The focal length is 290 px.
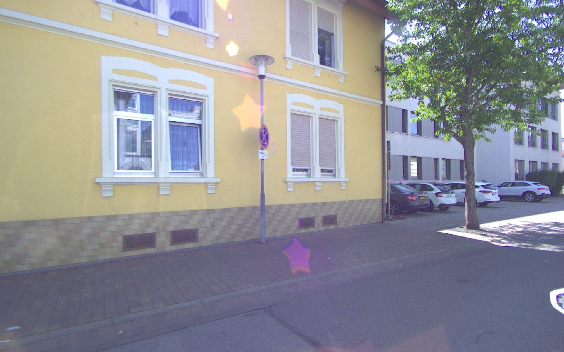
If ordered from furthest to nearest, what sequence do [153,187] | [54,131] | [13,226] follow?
[153,187] → [54,131] → [13,226]

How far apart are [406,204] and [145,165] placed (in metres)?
10.8

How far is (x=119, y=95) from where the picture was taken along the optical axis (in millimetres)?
6276

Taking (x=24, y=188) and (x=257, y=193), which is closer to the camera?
(x=24, y=188)

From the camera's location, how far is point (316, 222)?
879cm

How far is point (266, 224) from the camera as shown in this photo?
7774 millimetres

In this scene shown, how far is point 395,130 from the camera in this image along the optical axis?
67.5 feet

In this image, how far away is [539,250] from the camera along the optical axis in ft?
20.0

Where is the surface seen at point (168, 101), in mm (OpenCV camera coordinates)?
(-2738, -1739, 6845)

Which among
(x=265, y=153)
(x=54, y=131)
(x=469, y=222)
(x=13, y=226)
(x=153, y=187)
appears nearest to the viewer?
(x=13, y=226)

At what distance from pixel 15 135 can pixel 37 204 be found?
46.4 inches

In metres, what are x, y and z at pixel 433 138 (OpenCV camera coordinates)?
(12.11, -3.07, 23.42)

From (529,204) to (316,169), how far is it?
15174 mm

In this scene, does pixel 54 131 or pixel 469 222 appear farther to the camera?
pixel 469 222

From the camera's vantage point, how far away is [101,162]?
18.5ft

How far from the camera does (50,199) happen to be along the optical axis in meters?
5.17

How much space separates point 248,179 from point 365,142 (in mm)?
4793

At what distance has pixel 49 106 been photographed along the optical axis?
518cm

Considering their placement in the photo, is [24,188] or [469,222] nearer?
[24,188]

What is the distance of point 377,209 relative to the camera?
1047 centimetres

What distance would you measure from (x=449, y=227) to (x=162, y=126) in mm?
8484

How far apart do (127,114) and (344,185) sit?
6.48 m

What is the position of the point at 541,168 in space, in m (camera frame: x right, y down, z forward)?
(22.74, -0.79, 25.56)
